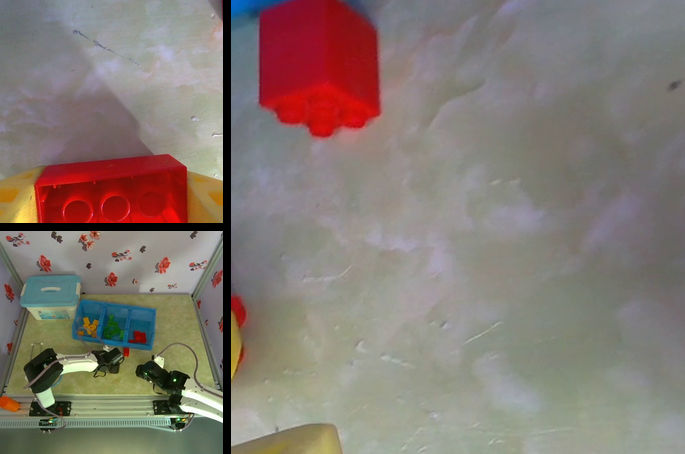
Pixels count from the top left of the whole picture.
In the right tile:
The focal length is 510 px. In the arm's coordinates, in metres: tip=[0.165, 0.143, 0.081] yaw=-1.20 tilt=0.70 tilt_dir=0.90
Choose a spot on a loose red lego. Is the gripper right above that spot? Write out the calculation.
Loose red lego: pixel (319, 59)
Going straight down, the gripper lands at: (615, 393)
Error right in the image ~ -0.089 m
Error up in the image ~ 0.114 m
Image right, in the arm's axes = (cos(yaw), sin(yaw)) = (cos(-1.20), sin(-1.20)) = (0.362, -0.932)
Image up, in the arm's axes = (-sin(yaw), cos(yaw)) = (0.932, 0.362)
Move = error right * image right + error up * image up = -0.089 * (0.362, -0.932) + 0.114 * (0.932, 0.362) = (0.074, 0.124) m
New position = tip + move = (0.165, 0.143) + (0.074, 0.124) = (0.239, 0.267) m
Distance to move = sqrt(0.074**2 + 0.124**2) = 0.144 m
Lined up (within 0.02 m)? 0.144 >= 0.02, so no
